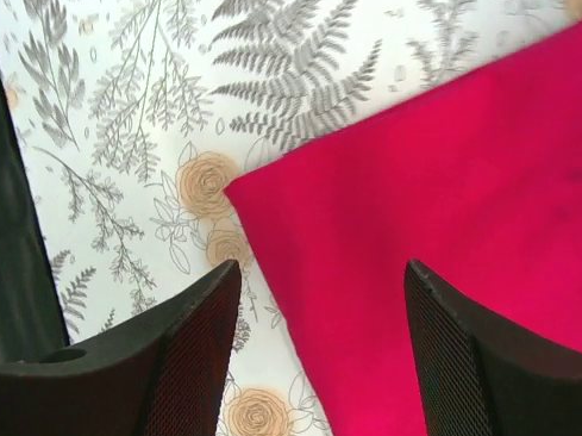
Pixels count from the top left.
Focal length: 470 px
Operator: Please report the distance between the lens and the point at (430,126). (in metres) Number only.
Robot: 0.240
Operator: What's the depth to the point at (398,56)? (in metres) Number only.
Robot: 0.259
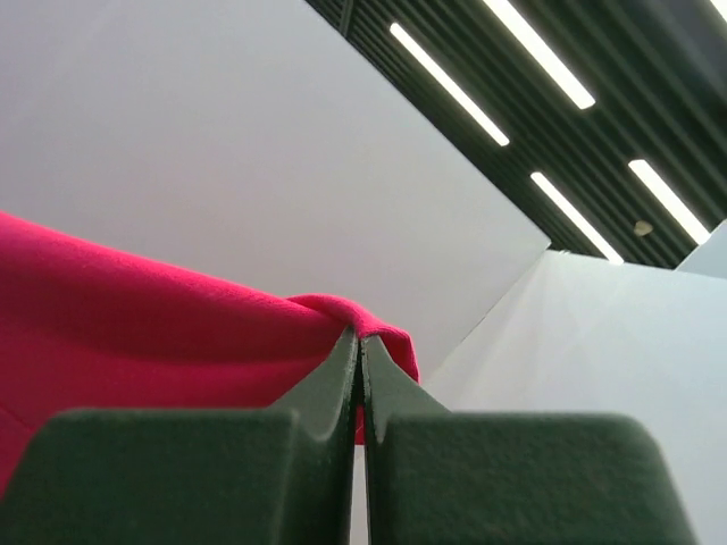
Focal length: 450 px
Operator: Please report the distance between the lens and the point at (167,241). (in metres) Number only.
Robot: 0.787
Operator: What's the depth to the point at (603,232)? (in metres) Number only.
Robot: 2.826
